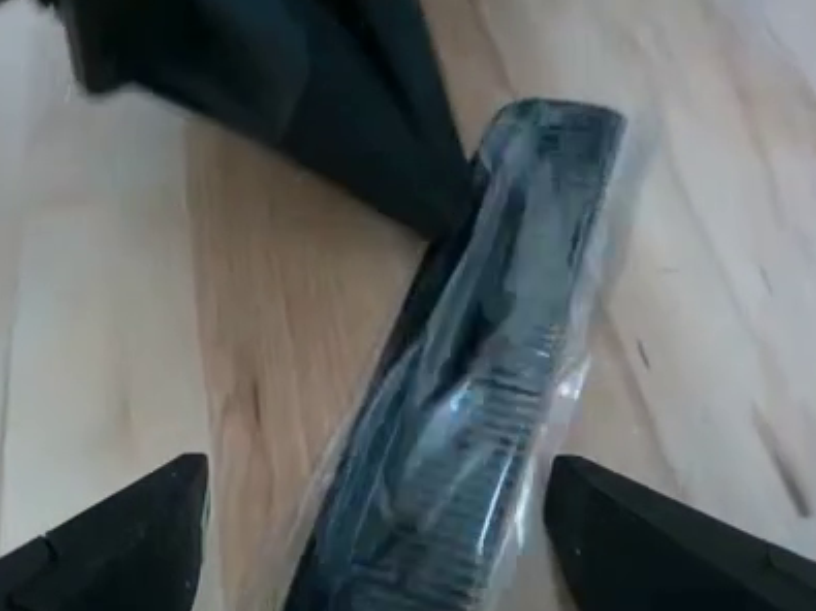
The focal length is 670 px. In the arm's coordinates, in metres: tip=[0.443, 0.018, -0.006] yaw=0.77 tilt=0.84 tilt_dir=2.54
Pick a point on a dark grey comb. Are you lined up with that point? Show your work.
Dark grey comb: at (453, 438)
Where the gripper would land if lowered straight down: (389, 495)
Offset right in the image ≈ 0.011 m
Offset up in the image ≈ 0.009 m
Image right, in the arm's axes = (cos(yaw), sin(yaw)) = (cos(0.77), sin(0.77)) = (0.718, 0.696)
Image up, in the arm's axes = (-sin(yaw), cos(yaw)) = (-0.696, 0.718)
Move = offset right × image right + offset up × image up = 0.011 × (0.718, 0.696) + 0.009 × (-0.696, 0.718) = (0.002, 0.014) m
Goal = tip + move = (0.443, 0.018) + (0.002, 0.014) = (0.445, 0.032) m
Distance to move = √(0.002² + 0.014²) = 0.014 m
Lined up (within 0.02 m)? 0.014 < 0.02, so yes
